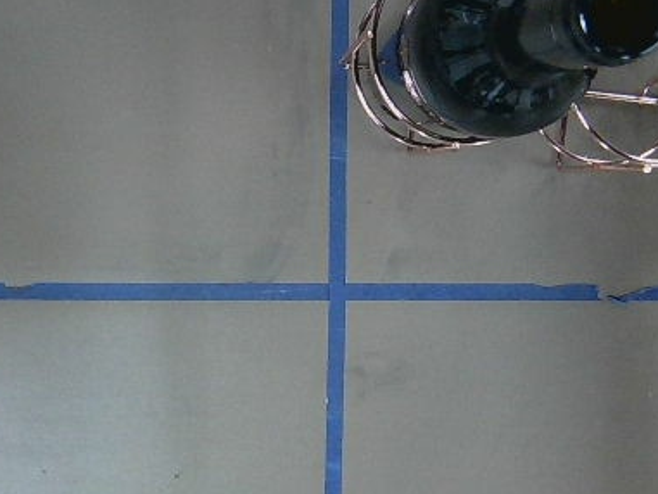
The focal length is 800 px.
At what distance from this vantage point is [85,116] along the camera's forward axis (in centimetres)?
44.3

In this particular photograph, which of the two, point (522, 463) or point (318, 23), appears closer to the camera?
point (318, 23)

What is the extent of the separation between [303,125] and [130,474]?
22.7 centimetres

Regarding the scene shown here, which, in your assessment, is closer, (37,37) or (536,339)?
(37,37)

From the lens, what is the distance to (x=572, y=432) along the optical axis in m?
0.482

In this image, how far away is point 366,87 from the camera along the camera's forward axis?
0.455 meters

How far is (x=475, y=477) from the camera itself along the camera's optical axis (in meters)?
0.480

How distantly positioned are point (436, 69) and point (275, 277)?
0.195m

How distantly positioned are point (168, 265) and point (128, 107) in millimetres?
91

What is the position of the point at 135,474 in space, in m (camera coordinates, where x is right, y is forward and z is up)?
(-0.113, 0.462, -0.133)

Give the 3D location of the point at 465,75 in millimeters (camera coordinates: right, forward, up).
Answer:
(49, 291, 62)

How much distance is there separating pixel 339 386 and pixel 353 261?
0.074 meters

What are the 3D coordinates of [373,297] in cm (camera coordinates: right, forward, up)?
(2.6, 46.6, -3.0)

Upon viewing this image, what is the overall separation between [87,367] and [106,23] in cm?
19.5

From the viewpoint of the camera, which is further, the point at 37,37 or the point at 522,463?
the point at 522,463

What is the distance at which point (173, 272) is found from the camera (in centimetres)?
45.4

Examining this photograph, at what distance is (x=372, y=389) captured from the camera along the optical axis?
470 mm

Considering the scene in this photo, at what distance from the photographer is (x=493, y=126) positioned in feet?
0.998

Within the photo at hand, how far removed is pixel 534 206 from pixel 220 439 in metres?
0.228

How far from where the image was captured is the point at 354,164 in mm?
458

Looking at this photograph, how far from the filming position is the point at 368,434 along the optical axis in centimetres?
47.2
